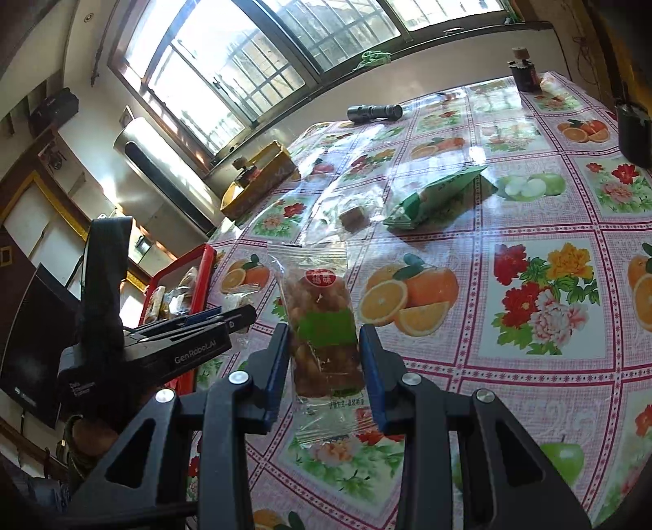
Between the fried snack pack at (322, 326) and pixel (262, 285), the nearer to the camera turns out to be the fried snack pack at (322, 326).
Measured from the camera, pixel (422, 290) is 7.6 in away.
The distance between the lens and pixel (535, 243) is 5.8 in.
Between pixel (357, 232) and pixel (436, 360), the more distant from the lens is pixel (357, 232).
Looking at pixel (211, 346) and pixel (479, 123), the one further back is pixel (479, 123).
